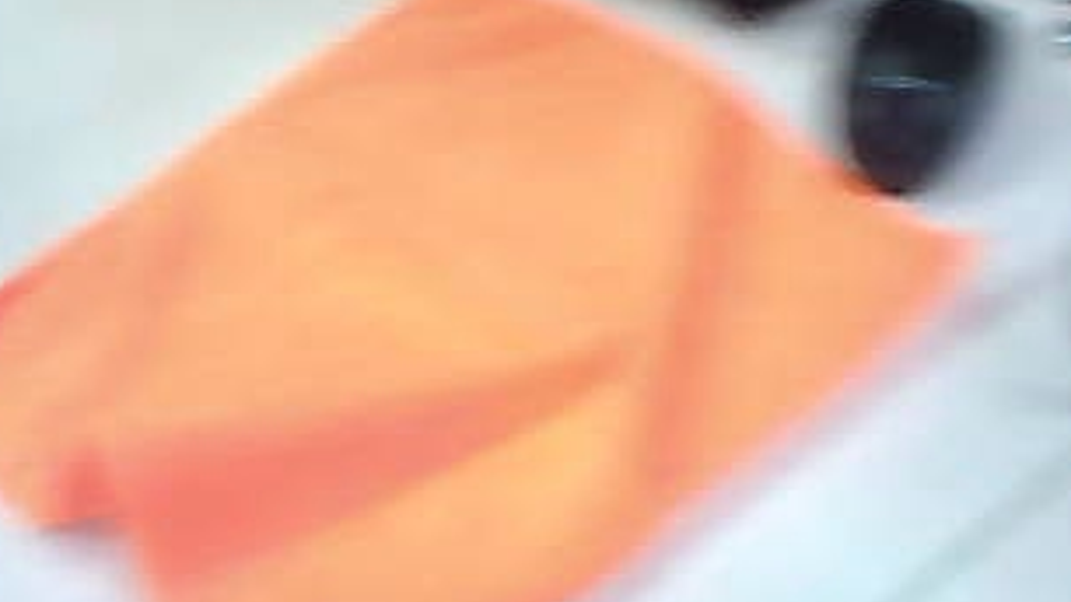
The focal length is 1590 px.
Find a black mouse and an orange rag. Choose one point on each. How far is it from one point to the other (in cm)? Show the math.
Black mouse: pixel (922, 68), depth ≈ 60.6 cm
Orange rag: pixel (400, 358), depth ≈ 56.4 cm
Gap across the image ≈ 21.9 cm
Depth gap = 60.6 − 56.4 = 4.2 cm
Straight-line distance = √(gap across the image² + depth gap²) = √(21.9² + 4.2²) = 22.3 cm
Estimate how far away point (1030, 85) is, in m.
0.644
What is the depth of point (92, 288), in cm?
59.2
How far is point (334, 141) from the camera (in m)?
0.644
